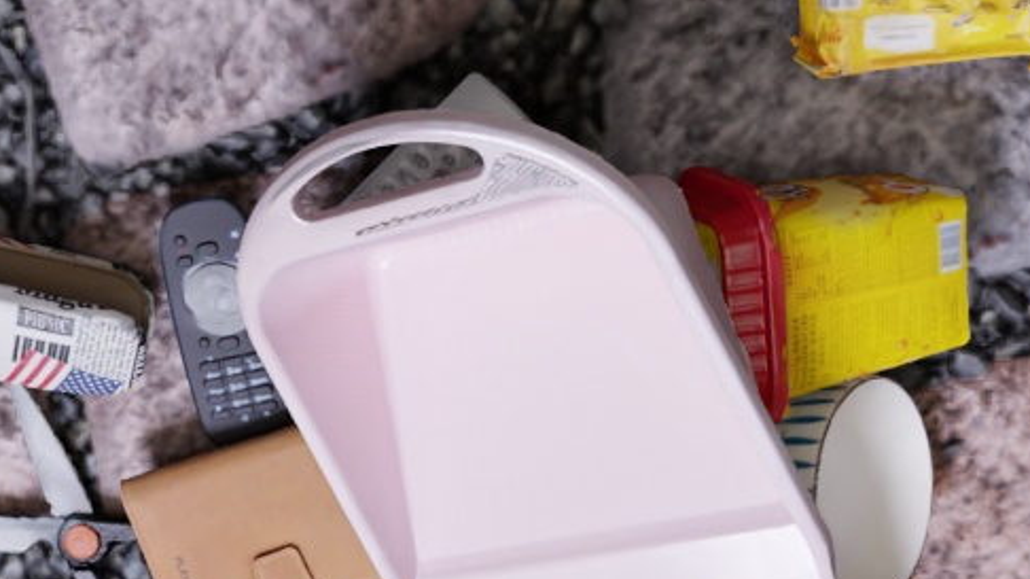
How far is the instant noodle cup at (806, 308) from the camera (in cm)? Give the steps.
Opposite edges: (688, 211), (968, 211)
Actual size parallel to the image plane ≈ 13.4 cm
Apparent size = 968 − 688 = 280 px
Focal length ≈ 1940 px
Distance = focal length × actual size / apparent size = 1940 × 13.4 / 280 = 92.8 cm
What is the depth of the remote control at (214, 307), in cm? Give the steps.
Opposite edges: (193, 201), (244, 439)
Actual size parallel to the image plane ≈ 12.4 cm
Apparent size = √((244 − 193)² + (439 − 201)²) = 243 px
Distance = focal length × actual size / apparent size = 1940 × 12.4 / 243 = 99.0 cm
